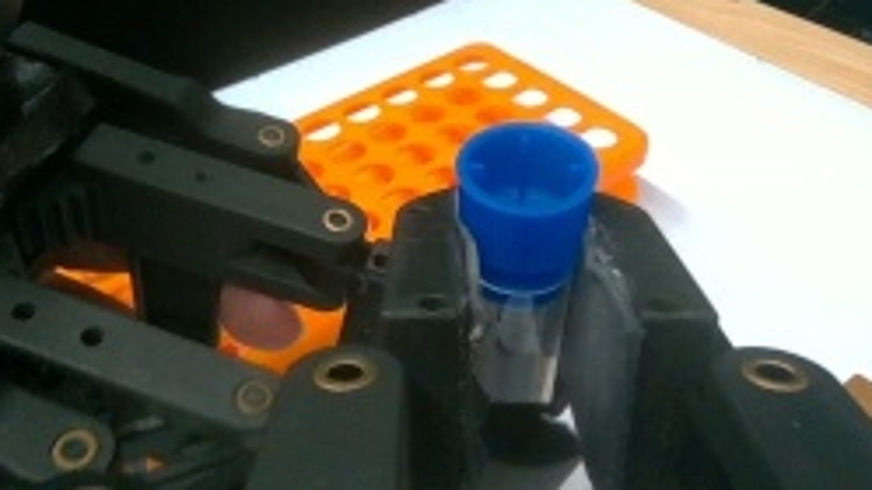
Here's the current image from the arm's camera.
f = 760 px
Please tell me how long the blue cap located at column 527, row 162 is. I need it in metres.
0.018
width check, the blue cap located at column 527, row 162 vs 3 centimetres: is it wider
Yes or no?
No.
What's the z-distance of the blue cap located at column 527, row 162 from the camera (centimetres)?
7.9
